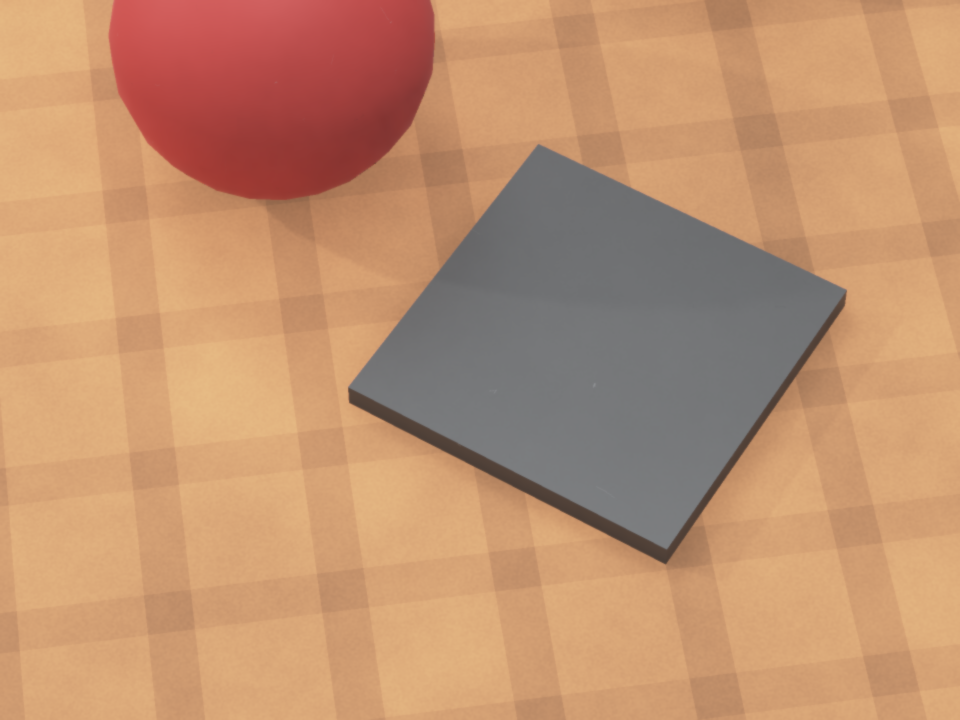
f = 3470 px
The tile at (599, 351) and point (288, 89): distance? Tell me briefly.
The 3D distance between the tile at (599, 351) and point (288, 89) comes to 92 mm.
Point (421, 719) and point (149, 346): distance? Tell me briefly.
The 3D distance between point (421, 719) and point (149, 346) comes to 117 mm.
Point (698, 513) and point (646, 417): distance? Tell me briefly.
The 3D distance between point (698, 513) and point (646, 417) comes to 26 mm.
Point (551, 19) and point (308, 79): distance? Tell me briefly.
The 3D distance between point (551, 19) and point (308, 79) comes to 102 mm.
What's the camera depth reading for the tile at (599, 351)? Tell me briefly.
The tile at (599, 351) has a depth from the camera of 785 mm.
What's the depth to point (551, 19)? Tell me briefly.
Along the camera's viewing axis, point (551, 19) is 851 mm out.
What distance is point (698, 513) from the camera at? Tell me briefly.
In camera coordinates, point (698, 513) has a depth of 765 mm.
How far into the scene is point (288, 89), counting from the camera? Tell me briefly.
Point (288, 89) sits 769 mm from the camera.
